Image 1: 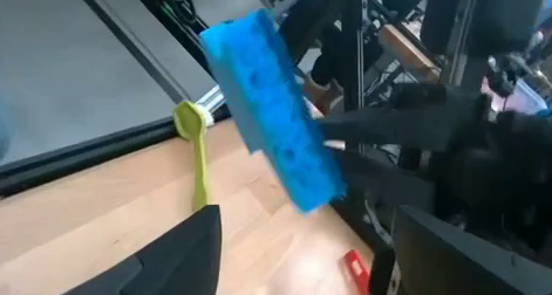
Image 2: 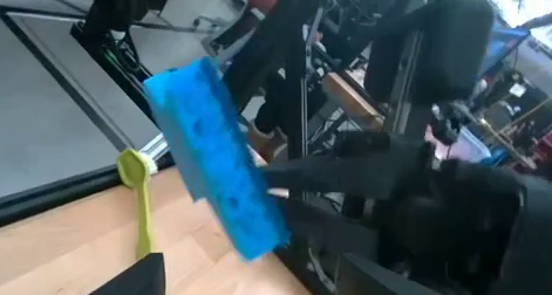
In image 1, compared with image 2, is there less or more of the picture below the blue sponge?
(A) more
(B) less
(A)
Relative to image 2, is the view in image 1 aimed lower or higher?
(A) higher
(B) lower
(B)
